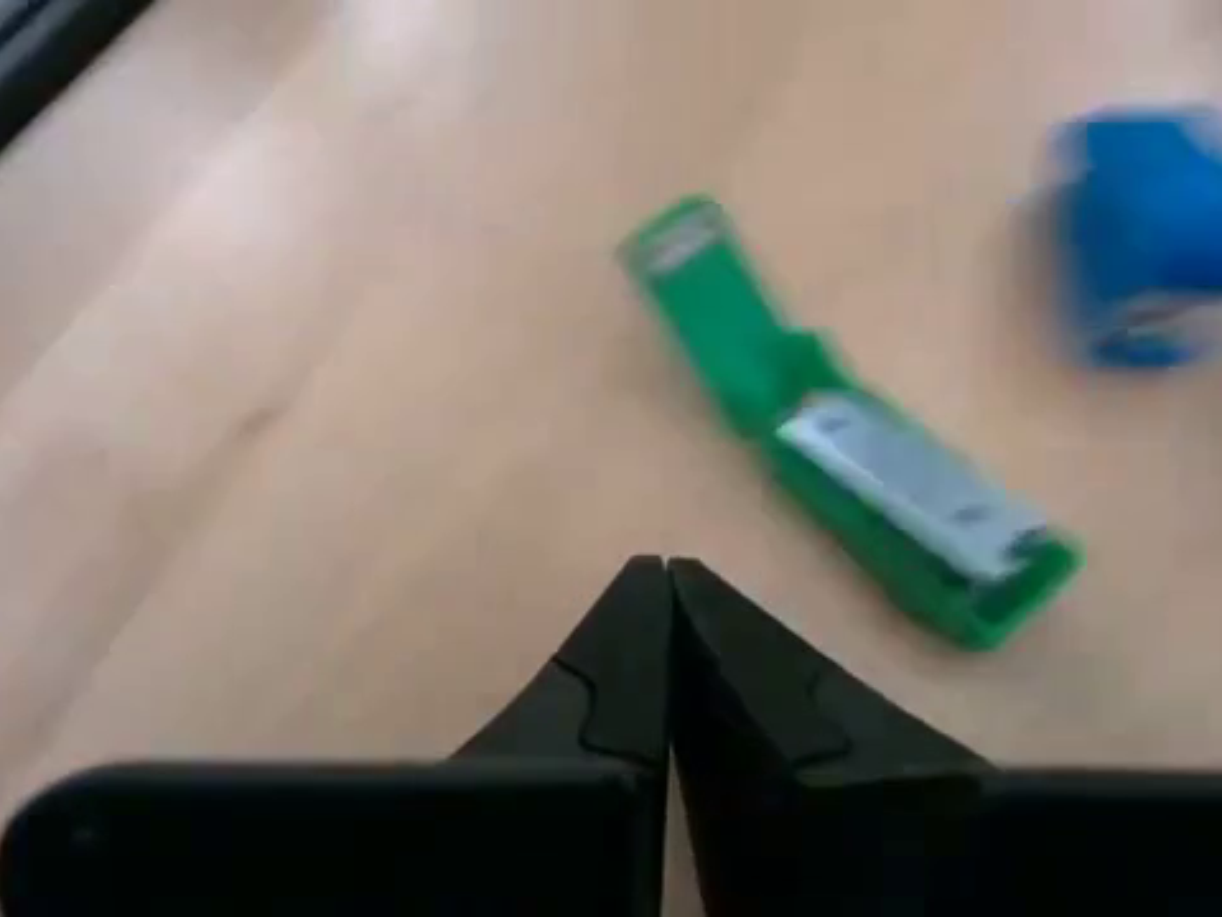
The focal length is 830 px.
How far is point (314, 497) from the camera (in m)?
0.125
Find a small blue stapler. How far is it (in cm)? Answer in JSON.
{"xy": [1172, 225], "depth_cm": 11.0}
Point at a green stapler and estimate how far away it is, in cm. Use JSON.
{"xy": [854, 434], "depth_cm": 11.3}
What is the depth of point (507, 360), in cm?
13.2
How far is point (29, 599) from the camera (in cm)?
12.3
